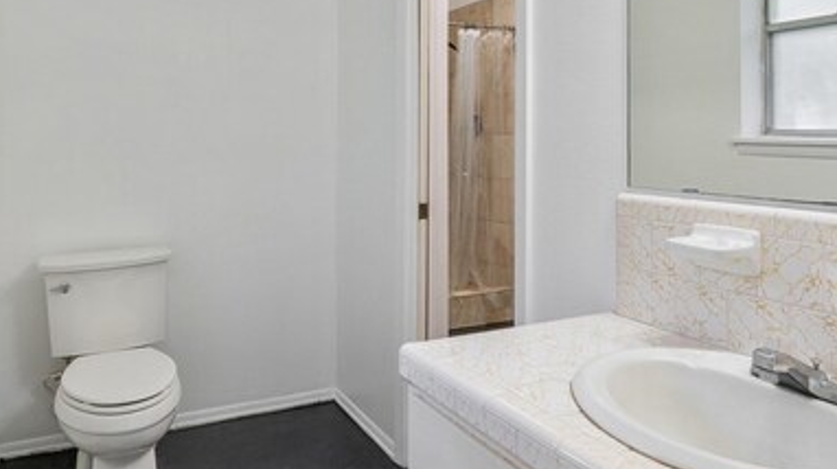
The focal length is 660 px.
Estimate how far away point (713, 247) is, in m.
1.16
